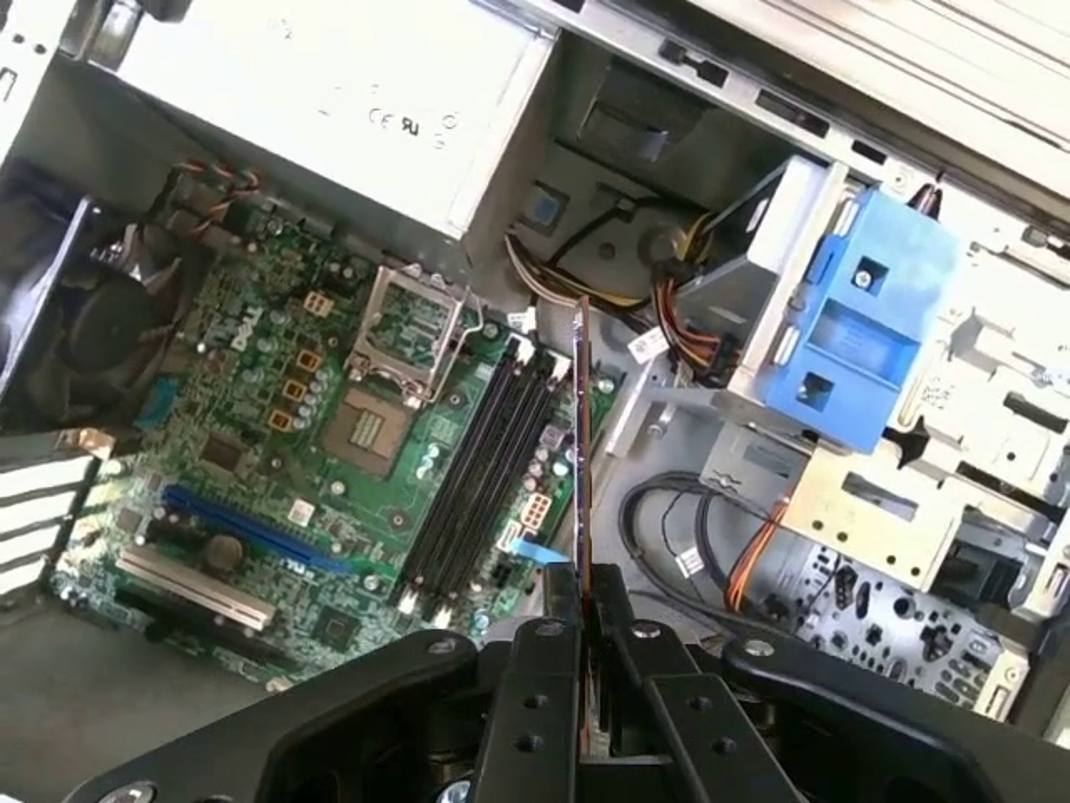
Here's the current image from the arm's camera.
[request] So if the motherboard at x=346, y=480 were to go to where the blue drive bracket at x=871, y=293 is, what's that move in the camera's left/right, up/down and forward/back? Give it in mm.
[reply] 221 millimeters to the right; 80 millimeters up; 144 millimeters back.
[request] Is the blue drive bracket less wide than 100 millimeters? Return a boolean.
[reply] True
